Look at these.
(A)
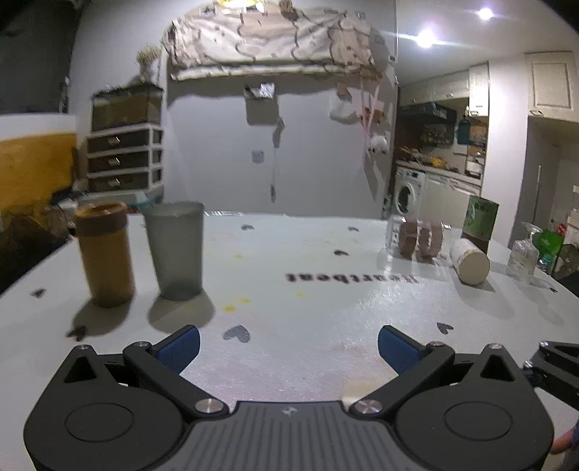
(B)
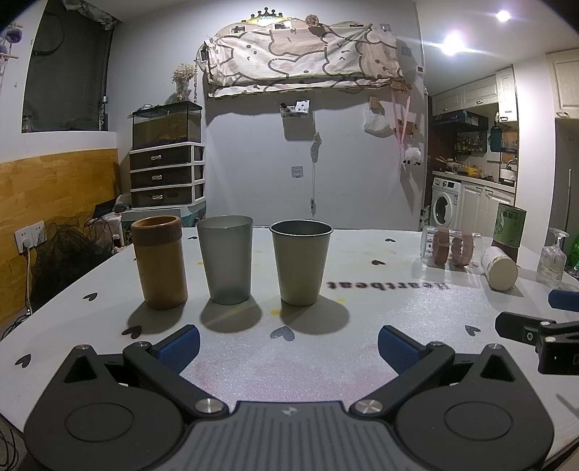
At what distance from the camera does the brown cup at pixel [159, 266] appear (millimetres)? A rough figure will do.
328
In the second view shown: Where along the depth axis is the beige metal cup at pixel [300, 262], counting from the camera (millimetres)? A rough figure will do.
339
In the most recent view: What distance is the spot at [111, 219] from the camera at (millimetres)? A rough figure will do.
1031
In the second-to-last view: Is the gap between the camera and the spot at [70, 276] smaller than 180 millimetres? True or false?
false
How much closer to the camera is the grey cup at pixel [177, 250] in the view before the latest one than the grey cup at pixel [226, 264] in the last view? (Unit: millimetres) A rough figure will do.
50
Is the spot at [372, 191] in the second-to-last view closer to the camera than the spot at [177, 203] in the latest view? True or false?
false
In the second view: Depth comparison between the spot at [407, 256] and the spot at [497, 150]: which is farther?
spot at [497, 150]
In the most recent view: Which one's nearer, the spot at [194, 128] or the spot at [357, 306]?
spot at [357, 306]
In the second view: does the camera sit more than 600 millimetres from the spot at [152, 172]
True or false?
true
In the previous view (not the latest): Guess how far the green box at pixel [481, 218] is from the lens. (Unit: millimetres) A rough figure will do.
448
